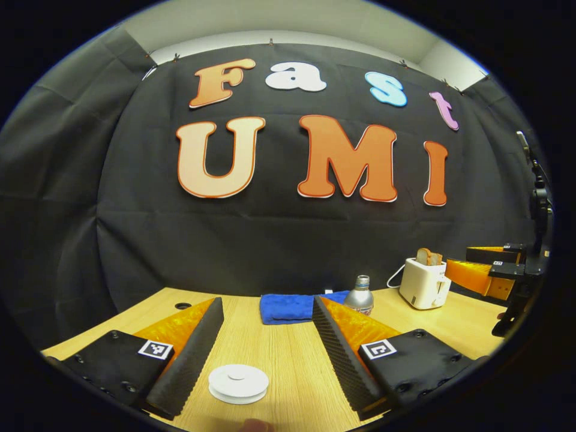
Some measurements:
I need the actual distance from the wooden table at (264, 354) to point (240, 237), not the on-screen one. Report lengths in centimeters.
40.7 cm

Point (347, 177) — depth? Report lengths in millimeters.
594 mm

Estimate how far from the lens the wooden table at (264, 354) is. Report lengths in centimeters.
29.7 cm

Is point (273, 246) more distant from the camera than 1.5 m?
no

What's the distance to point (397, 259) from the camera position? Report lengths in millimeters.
629 mm

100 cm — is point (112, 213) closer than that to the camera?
yes

